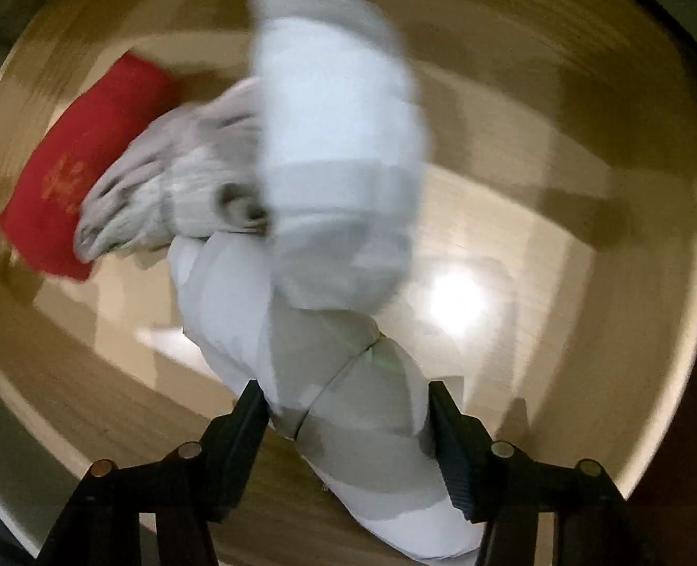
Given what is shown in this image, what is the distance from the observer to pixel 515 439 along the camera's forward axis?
0.443ft

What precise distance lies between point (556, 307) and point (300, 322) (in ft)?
0.406

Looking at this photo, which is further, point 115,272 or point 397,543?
point 115,272

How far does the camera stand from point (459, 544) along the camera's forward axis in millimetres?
89

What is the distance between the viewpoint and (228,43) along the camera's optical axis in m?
0.136

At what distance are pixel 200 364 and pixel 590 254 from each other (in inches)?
8.05

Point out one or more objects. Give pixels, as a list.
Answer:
- rolled red underwear [83, 161]

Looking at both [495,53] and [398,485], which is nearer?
[398,485]

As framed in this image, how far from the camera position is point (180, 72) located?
5.41 inches

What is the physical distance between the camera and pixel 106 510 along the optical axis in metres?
0.042

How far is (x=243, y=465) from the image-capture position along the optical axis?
71 millimetres

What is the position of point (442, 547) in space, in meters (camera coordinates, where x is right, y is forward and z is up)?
(0.038, 0.090, -0.103)

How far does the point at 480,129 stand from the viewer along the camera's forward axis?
13.2cm

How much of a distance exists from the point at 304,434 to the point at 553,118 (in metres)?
0.187

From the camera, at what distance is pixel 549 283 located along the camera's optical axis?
5.25 inches

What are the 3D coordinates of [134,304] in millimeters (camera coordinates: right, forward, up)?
(-113, 142, -9)

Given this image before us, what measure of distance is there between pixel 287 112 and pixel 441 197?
0.084 m

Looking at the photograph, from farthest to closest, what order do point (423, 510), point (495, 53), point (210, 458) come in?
point (495, 53)
point (423, 510)
point (210, 458)
